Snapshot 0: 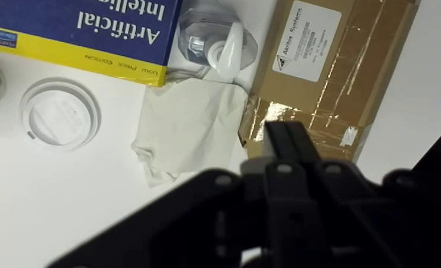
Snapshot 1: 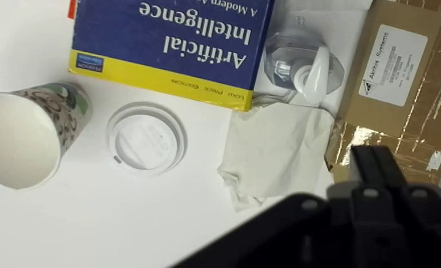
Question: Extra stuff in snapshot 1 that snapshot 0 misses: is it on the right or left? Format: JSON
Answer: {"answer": "left"}

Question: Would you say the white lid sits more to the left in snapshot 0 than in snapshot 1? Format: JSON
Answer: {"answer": "yes"}

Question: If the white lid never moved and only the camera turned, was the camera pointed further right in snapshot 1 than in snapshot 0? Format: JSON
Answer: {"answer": "no"}

